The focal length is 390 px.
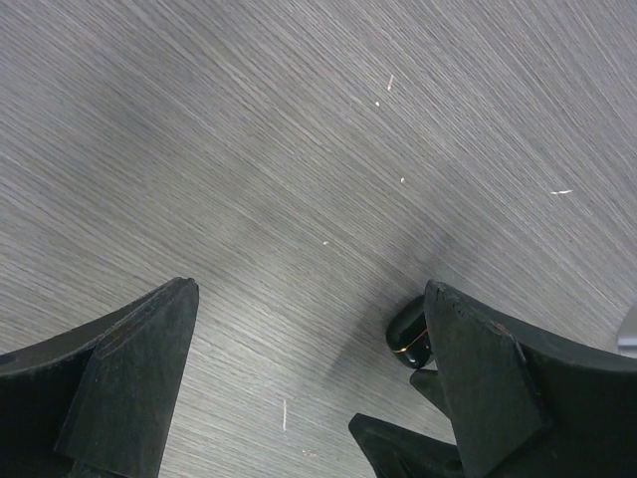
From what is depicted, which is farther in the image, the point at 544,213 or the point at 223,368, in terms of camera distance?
the point at 544,213

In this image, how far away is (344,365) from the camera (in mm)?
285

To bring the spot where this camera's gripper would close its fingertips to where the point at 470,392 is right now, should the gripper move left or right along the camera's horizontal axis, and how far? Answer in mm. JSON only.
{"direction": "right", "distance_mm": 45}

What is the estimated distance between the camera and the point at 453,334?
11.8 centimetres

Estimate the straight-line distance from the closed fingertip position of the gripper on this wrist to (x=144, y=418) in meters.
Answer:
0.069

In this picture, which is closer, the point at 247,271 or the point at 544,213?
the point at 247,271

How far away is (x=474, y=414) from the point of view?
0.104m

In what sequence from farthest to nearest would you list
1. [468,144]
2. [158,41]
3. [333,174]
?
[468,144] > [333,174] > [158,41]

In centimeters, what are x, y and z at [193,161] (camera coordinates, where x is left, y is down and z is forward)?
(7.5, -4.7, 23.2)

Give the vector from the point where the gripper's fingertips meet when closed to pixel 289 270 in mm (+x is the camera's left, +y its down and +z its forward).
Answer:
(17, 1, 112)

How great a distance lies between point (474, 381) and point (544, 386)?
0.033 metres

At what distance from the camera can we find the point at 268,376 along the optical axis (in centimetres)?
26.6

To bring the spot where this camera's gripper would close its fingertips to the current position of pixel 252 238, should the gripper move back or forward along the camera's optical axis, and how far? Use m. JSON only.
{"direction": "forward", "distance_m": 0.101}

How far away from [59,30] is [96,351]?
0.654 ft

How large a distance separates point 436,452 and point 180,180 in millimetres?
202

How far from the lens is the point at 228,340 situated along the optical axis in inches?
9.97

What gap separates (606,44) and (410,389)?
0.332m

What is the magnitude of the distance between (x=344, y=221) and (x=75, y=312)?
6.82 inches

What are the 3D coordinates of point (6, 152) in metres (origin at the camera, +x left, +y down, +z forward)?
(0.163, -0.046, 0.201)

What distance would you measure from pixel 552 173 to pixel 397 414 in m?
0.238

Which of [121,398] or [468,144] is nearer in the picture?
[121,398]

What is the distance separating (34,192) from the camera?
20.7 centimetres

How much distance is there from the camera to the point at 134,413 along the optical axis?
98mm

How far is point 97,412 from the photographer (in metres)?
0.081

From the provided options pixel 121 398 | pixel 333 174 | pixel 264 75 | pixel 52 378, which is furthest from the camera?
pixel 333 174

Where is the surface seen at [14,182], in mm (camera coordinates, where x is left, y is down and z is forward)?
(161, -31, 204)

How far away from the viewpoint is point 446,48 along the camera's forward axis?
27.8 cm
